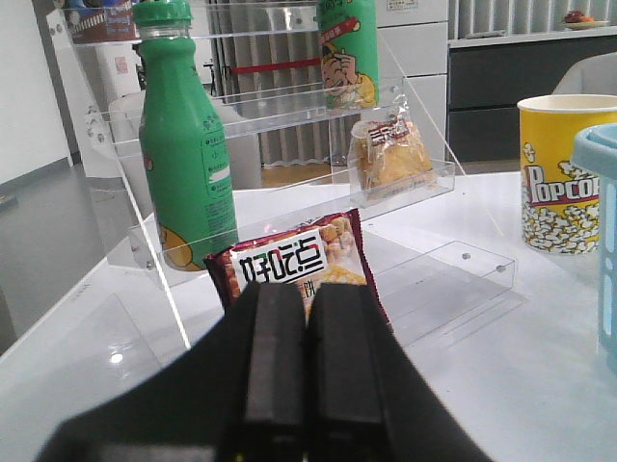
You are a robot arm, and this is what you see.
(1) Is it more than 30 centimetres from the camera to the maroon-edged cracker packet at pixel (297, 265)? (Y/N)
Solution: Y
(2) Is it more than 16 centimetres from the camera to the green bottle at pixel (186, 144)? (Y/N)
Solution: Y
(3) Is it more than 100 centimetres from the camera to the point at (526, 179)? (Y/N)
Solution: N
(4) Is it more than 10 centimetres from the camera to the point at (588, 420)? (Y/N)
Solution: Y
